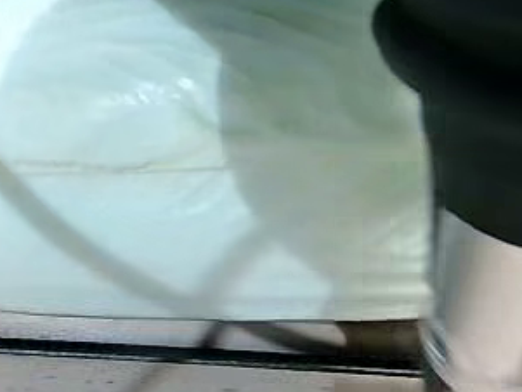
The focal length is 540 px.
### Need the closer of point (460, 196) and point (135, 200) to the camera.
point (460, 196)

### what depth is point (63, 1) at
3.8 inches

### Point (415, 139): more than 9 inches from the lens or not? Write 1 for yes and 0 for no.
0

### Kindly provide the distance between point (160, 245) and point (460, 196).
2.1 inches

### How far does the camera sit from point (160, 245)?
4.0 inches

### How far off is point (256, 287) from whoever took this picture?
4.1 inches

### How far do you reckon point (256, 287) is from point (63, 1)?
2.5 inches

